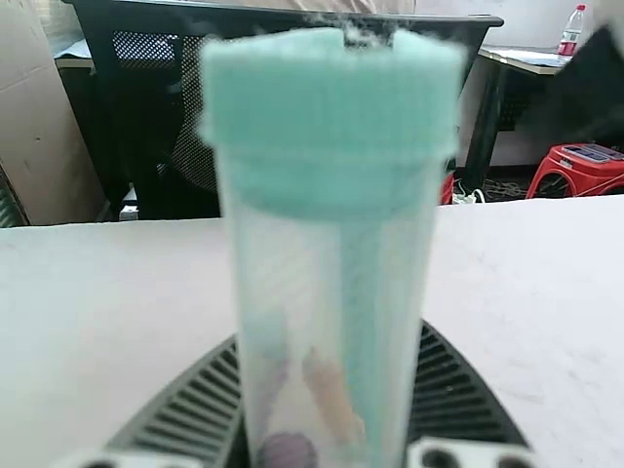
From the lens, the spot at pixel 7,354 is about 31.3 cm away.
From the lens, the spot at pixel 122,298 is about 36.2 cm away.
From the lens, the spot at pixel 550,386 is about 26.6 cm away.
From the lens, the spot at pixel 14,305 is about 36.2 cm away.
From the lens, the spot at pixel 605,435 is about 23.7 cm away.
From the lens, the spot at pixel 230,439 is about 11.3 cm away.
